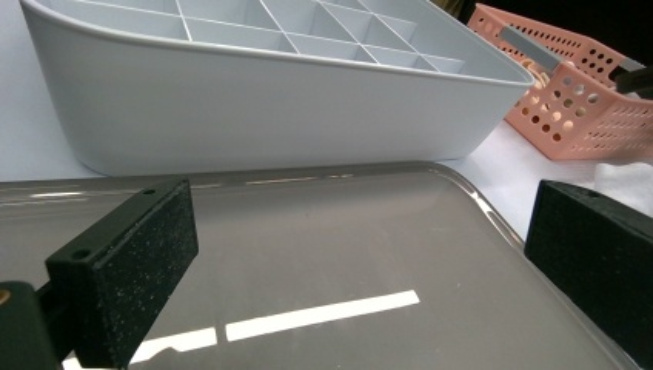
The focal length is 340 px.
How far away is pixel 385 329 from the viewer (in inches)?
6.02

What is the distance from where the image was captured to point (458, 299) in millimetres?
178

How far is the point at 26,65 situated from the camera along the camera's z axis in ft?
0.67

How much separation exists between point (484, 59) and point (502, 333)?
22.8 centimetres

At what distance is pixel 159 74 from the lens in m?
0.13

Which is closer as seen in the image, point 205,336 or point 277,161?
point 205,336

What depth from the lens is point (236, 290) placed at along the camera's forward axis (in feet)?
0.47

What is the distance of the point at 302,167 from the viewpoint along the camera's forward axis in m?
0.21

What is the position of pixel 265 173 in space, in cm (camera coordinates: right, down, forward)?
(-3.6, -0.7, 19.7)

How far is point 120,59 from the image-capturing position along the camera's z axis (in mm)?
122

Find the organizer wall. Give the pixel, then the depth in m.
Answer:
(270, 108), 0.163 m

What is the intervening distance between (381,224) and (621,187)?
219 mm

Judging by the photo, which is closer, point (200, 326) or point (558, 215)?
point (558, 215)

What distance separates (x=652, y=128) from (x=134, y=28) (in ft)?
1.68

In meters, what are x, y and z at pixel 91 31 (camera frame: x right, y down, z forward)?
(-0.081, -0.053, 0.114)

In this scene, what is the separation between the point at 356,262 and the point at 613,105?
295 mm

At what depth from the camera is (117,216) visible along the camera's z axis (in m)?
0.07

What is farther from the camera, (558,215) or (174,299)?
(174,299)
